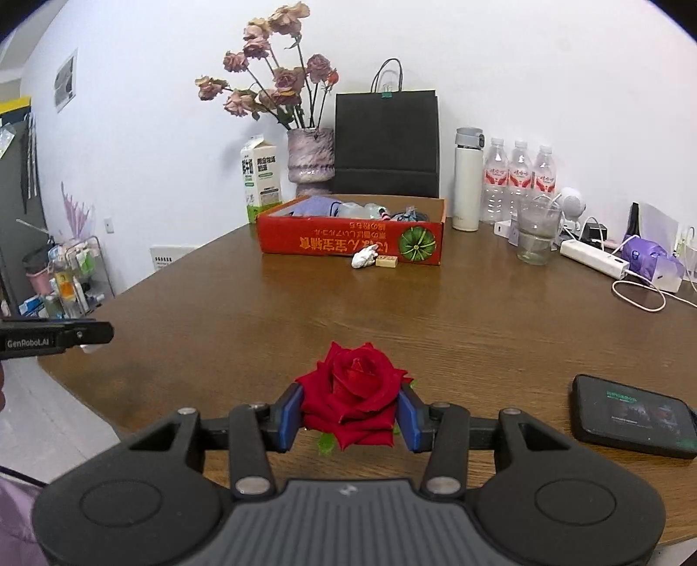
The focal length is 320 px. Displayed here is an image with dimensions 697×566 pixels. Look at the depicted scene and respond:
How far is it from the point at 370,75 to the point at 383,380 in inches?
33.93

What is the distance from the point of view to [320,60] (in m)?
0.566

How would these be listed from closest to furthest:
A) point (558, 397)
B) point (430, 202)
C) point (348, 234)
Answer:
1. point (558, 397)
2. point (348, 234)
3. point (430, 202)

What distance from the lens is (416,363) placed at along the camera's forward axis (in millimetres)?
297

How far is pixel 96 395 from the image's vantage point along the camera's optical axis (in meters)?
0.257

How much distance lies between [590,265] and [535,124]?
395 mm

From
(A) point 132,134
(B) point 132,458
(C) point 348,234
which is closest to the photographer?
(B) point 132,458

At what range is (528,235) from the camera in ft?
1.624

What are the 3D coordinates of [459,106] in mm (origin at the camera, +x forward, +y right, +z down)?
(659, 276, -523)

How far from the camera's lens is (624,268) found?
1.441 ft

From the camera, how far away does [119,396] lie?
0.259 m

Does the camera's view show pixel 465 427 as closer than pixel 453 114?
Yes

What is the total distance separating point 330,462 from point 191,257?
1.829 feet

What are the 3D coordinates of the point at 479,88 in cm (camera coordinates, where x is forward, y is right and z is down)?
(61.6, 32.4, -56.3)

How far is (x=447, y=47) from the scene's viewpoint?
0.582 m

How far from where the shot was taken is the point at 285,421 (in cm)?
9.9

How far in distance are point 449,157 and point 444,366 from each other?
2.165ft

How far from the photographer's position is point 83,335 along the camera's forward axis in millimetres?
171

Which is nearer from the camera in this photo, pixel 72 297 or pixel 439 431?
pixel 439 431

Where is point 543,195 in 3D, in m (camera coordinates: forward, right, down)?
(0.651, 0.474, -0.290)

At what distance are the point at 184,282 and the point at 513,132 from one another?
31.99 inches

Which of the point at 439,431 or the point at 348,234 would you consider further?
the point at 348,234

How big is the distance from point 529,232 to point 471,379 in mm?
360
